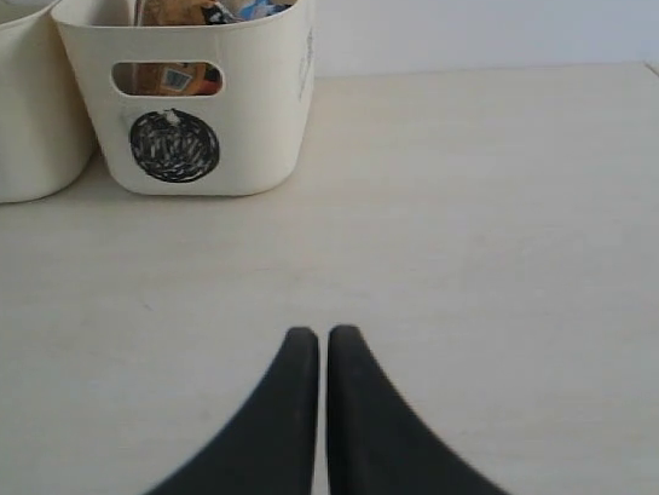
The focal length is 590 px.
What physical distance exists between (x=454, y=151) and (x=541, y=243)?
0.454 feet

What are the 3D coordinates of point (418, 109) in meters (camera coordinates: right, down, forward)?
(0.090, -0.139, 0.592)

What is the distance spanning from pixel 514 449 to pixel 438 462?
9.74 inches

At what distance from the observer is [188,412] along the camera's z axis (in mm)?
322

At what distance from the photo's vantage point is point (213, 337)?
36.2 cm

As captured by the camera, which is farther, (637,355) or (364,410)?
(637,355)

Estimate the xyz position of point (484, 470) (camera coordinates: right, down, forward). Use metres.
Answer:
(0.073, 0.104, 0.290)

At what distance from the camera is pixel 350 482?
71mm

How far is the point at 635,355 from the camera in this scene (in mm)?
339

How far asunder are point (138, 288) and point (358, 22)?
384 mm

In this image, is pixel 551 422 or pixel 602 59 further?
pixel 602 59

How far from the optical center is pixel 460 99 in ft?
1.987

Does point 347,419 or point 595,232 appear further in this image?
point 595,232

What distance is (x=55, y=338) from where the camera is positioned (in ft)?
1.206

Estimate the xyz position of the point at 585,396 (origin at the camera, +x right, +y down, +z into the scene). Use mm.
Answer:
(133, 77, 319)

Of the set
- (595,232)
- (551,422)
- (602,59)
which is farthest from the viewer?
(602,59)

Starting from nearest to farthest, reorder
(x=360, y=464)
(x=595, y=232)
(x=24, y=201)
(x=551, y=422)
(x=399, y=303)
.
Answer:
(x=360, y=464), (x=551, y=422), (x=399, y=303), (x=595, y=232), (x=24, y=201)

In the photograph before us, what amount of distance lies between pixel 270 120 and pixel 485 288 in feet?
0.644

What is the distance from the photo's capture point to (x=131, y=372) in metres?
0.344

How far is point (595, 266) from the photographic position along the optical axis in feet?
1.302

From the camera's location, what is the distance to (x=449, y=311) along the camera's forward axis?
0.370 metres

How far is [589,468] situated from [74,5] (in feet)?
1.485

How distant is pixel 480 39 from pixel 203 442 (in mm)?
515
